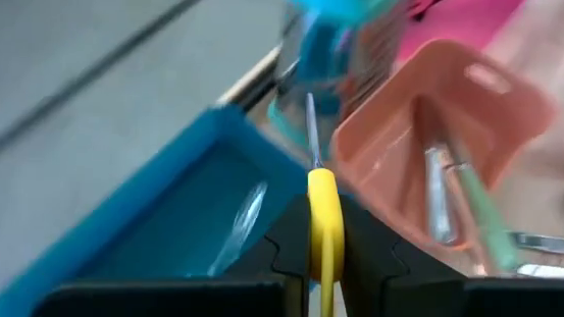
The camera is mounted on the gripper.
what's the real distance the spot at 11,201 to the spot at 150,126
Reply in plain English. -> distance from the spot at 11,201 to the spot at 150,126 is roughly 0.56 metres
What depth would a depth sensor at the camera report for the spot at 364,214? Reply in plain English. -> The spot at 364,214 lies at roughly 0.09 metres from the camera.
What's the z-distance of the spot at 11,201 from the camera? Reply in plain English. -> Seen from the camera, the spot at 11,201 lies at a depth of 1.26 metres.
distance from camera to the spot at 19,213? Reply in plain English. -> Along the camera's viewing axis, the spot at 19,213 is 1.24 metres out.
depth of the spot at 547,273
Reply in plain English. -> The photo places the spot at 547,273 at a depth of 0.31 metres.
